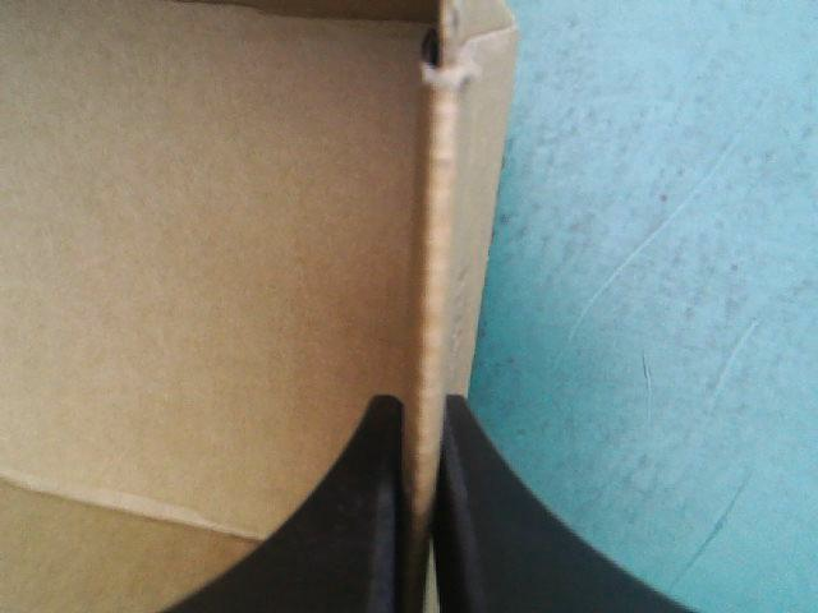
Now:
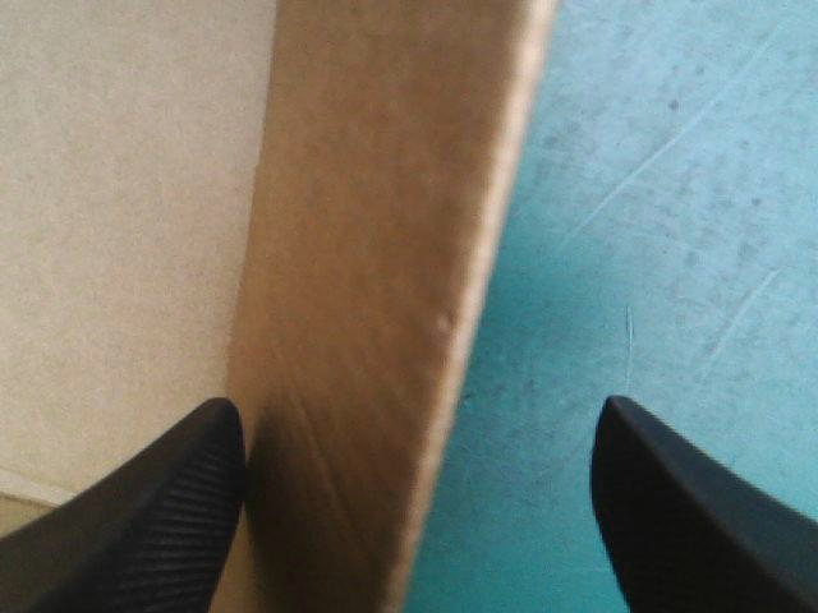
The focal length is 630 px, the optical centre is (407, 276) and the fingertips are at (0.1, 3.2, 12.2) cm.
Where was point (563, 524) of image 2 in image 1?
[604, 546]
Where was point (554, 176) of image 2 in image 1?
[578, 253]
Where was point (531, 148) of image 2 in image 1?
[559, 233]
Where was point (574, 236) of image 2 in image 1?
[597, 298]
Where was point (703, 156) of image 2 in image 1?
[689, 234]
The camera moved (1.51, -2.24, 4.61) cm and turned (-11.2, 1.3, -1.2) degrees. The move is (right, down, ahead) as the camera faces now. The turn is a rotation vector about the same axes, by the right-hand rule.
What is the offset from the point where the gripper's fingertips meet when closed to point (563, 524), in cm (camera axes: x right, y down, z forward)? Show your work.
Match in image 1: (604, 546)
Lens distortion: small
Corrected for the turn = (604, 546) rotated by (11.2, -1.3, 1.2) degrees = (573, 412)
Shift in y = 412 - 524 = -112 px
Pixels from centre = 412 - 276 = 136 px
Depth = (focal length * move down - pixels from centre * move ahead) / shift = (630 * (-2.24) - 136 * 4.61) / (-112) = (-1411.2 - 626.96) / (-112) = -2038.16 / (-112) = 18.2 cm
Right of the camera = (x - centre x) * depth / focal length = (563 - 407) * 18.2 / 630 = 4.5 cm
Down from the camera = (y - centre y) * depth / focal length = (524 - 276) * 18.2 / 630 = 7.2 cm
Offset = (right, down, depth) - fingertips = (4.5, 7.2, 18.2) - (0.1, 3.2, 12.2) = (4.4, 4.0, 6.0) cm
Between the fingers? no
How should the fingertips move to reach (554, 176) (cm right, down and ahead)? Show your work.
Match in image 1: (578, 253)
Lens distortion: small
Corrected for the turn = (578, 253) rotated by (11.2, -1.3, 1.2) degrees = (569, 131)
Shift in y = 131 - 176 = -45 px
Pixels from centre = 131 - 276 = -145 px
Depth = (focal length * move down - pixels from centre * move ahead) / shift = (630 * (-2.24) - (-145) * 4.61) / (-45) = (-1411.2 - (-668.45)) / (-45) = -742.75 / (-45) = 16.5 cm
Right of the camera = (x - centre x) * depth / focal length = (554 - 407) * 16.5 / 630 = 3.9 cm
Down from the camera = (y - centre y) * depth / focal length = (176 - 276) * 16.5 / 630 = -2.6 cm
Offset = (right, down, depth) - fingertips = (3.9, -2.6, 16.5) - (0.1, 3.2, 12.2) = (3.8, -5.8, 4.3) cm
Between the fingers? no
